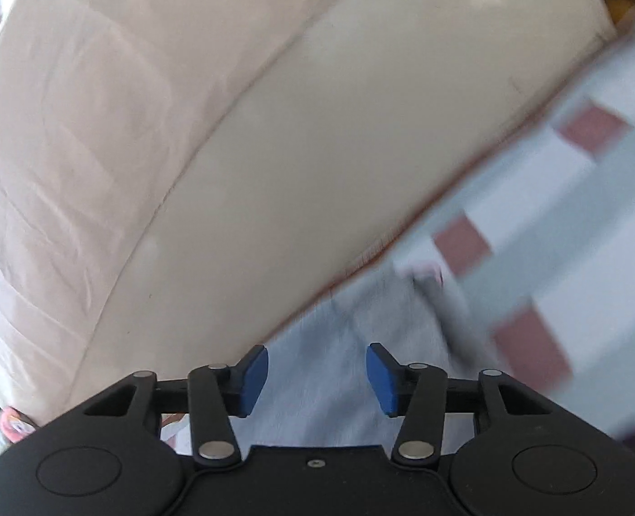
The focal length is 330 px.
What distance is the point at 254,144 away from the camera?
35.7 centimetres

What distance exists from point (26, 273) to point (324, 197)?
0.510m

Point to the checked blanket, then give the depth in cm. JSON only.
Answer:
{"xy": [570, 211], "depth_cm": 22.3}

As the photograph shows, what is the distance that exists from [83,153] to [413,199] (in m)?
0.421

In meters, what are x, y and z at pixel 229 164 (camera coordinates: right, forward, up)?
(-0.100, 0.367, 0.109)

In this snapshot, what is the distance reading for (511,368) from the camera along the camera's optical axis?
20.7 centimetres

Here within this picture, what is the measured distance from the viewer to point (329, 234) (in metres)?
0.436

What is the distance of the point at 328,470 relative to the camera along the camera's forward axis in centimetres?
5.1

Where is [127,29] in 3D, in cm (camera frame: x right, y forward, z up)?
(-21.0, 26.5, 26.1)

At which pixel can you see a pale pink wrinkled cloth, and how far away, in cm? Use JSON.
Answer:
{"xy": [72, 143], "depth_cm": 31.8}

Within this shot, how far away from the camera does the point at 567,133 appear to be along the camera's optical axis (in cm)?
25.1

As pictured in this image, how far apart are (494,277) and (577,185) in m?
0.118

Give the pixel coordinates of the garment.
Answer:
(321, 370)

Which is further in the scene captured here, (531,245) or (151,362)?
(151,362)

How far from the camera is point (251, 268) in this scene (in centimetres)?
45.9

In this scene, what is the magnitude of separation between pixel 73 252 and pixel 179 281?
0.175 metres

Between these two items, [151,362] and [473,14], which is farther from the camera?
[151,362]

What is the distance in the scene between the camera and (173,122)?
12.98 inches

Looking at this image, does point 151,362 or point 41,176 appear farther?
point 151,362

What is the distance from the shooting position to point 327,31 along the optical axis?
294mm
